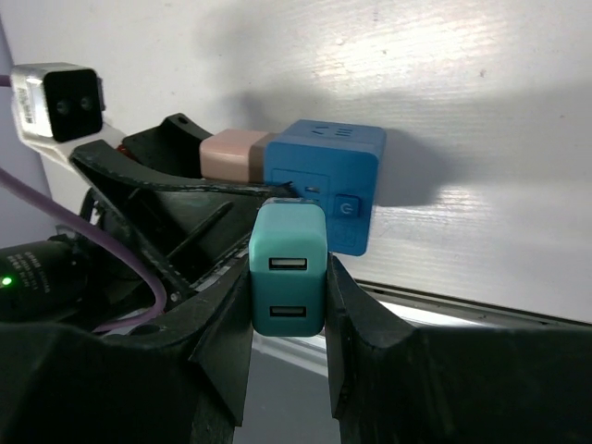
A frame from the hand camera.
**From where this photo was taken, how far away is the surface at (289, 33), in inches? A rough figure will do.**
approx. 10 inches

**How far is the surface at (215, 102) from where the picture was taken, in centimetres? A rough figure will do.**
approx. 33 centimetres

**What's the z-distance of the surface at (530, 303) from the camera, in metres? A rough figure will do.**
approx. 0.21 metres

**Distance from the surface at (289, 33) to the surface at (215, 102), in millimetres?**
approx. 98 millimetres

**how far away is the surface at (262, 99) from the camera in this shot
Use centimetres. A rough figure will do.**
approx. 29 centimetres

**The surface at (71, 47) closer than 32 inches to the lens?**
yep

